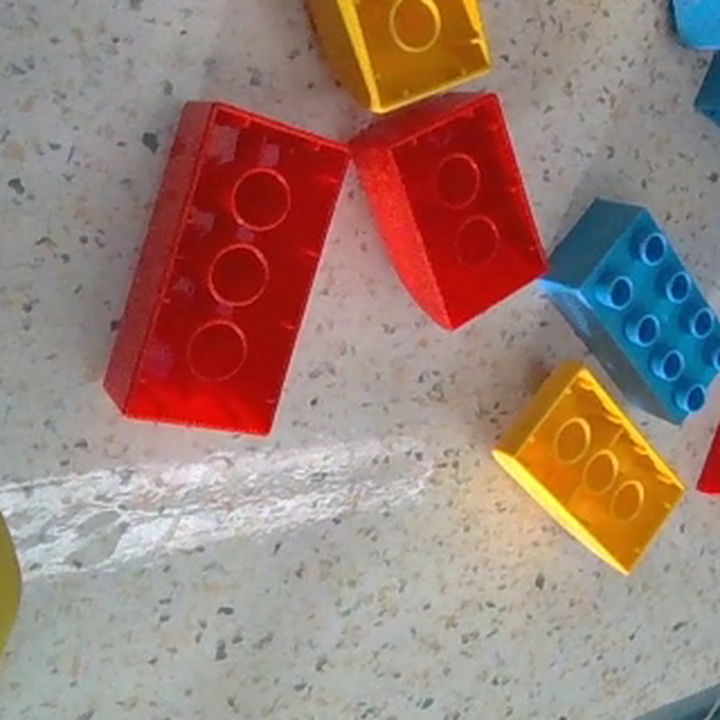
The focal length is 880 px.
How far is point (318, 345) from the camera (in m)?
0.215
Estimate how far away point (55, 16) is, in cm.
17.2
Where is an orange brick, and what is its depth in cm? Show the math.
Location: (590, 466)
Edge pixels: (552, 514), (636, 425)
Span in pixels = sqrt((636 - 552)**2 + (514 - 425)**2) = 122 px
Real span ~ 3.5 cm
Distance = focal length * real span / span in pixels = 880 * 3.5 / 122 = 25.2 cm
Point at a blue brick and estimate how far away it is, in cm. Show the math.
Location: (646, 309)
Edge pixels: (590, 349), (690, 272)
Span in pixels = sqrt((690 - 590)**2 + (349 - 272)**2) = 126 px
Real span ~ 3.6 cm
Distance = focal length * real span / span in pixels = 880 * 3.6 / 126 = 25.1 cm
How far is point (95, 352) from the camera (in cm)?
18.7
